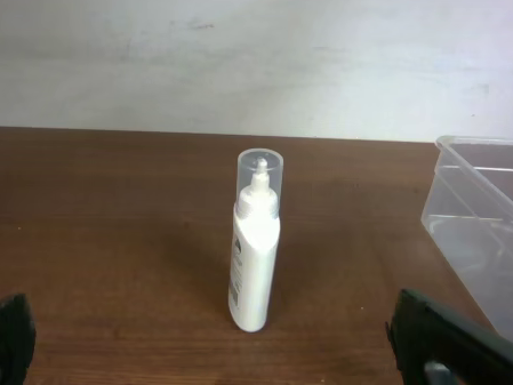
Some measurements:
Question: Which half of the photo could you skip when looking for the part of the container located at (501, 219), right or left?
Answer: left

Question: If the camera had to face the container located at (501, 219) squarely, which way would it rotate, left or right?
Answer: right

